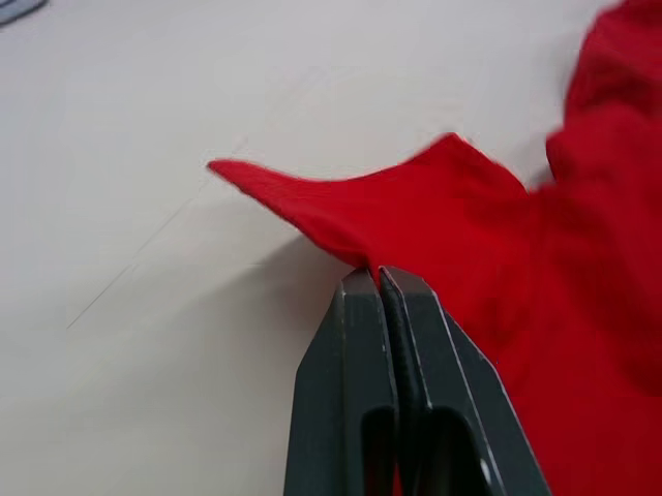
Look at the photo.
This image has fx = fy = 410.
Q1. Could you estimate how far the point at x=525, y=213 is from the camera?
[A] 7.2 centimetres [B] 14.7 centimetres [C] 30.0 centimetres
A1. B

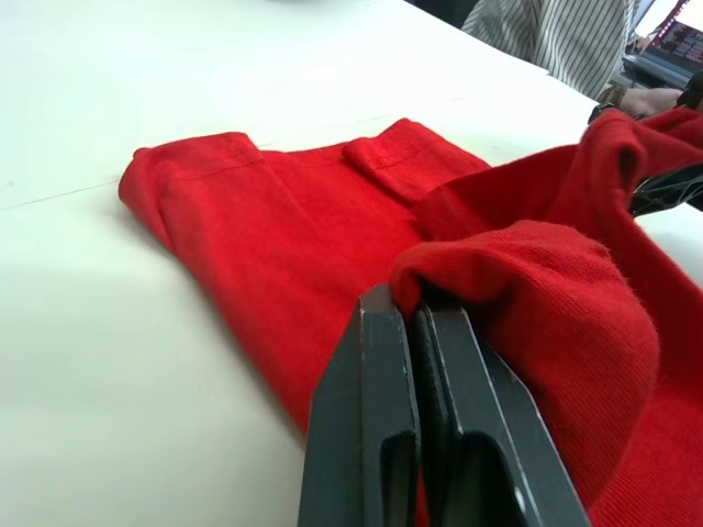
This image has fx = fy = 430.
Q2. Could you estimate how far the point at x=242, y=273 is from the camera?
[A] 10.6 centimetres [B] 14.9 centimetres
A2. B

